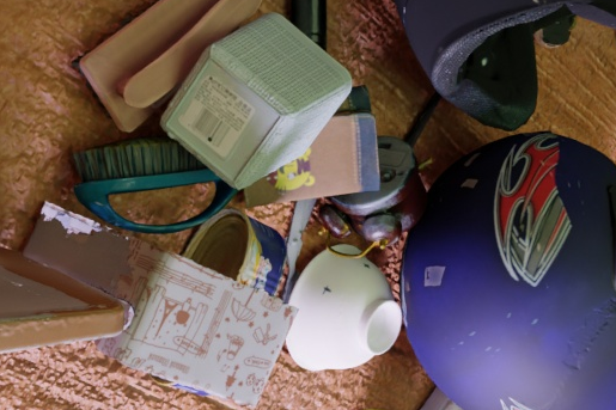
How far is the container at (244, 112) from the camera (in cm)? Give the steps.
Opposite edges: (311, 39), (205, 166)
Real span across the view ≈ 12.0 cm
Span in the image = √((311 − 205)² + (166 − 39)²) = 165 px
Focal length ≈ 1100 px
Depth = focal length × real span / span in the image = 1100 × 12.0 / 165 = 80.0 cm
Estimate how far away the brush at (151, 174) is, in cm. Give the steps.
Opposite edges: (77, 198), (236, 190)
Real span across the view ≈ 11.9 cm
Span in the image = √((236 − 77)² + (198 − 190)²) = 159 px
Depth = focal length × real span / span in the image = 1100 × 11.9 / 159 = 82.3 cm
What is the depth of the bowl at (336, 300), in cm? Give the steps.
Opposite edges: (343, 243), (343, 369)
Real span across the view ≈ 11.2 cm
Span in the image = 369 − 243 = 126 px
Depth = focal length × real span / span in the image = 1100 × 11.2 / 126 = 97.8 cm
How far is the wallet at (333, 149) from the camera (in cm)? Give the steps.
Opposite edges: (244, 189), (378, 189)
Real span across the view ≈ 10.9 cm
Span in the image = 378 − 244 = 134 px
Depth = focal length × real span / span in the image = 1100 × 10.9 / 134 = 89.5 cm
